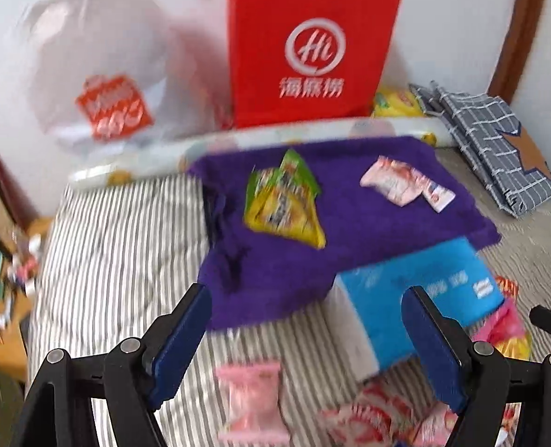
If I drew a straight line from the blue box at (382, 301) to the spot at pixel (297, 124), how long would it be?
The straight-line distance between the blue box at (382, 301) and the spot at pixel (297, 124) is 28.0 cm.
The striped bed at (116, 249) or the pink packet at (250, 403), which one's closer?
Looking at the pink packet at (250, 403) and the striped bed at (116, 249), what sits nearer the lens is the pink packet.
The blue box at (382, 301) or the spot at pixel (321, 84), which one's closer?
In the depth comparison of the spot at pixel (321, 84) and the blue box at (382, 301), the closer one is the blue box at (382, 301).
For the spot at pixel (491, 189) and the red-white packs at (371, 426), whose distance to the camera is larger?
Between the spot at pixel (491, 189) and the red-white packs at (371, 426), the object deeper in the scene is the spot at pixel (491, 189).
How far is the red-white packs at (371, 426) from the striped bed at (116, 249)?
Measured point to point, the red-white packs at (371, 426) and the striped bed at (116, 249) are 31.6 cm apart.
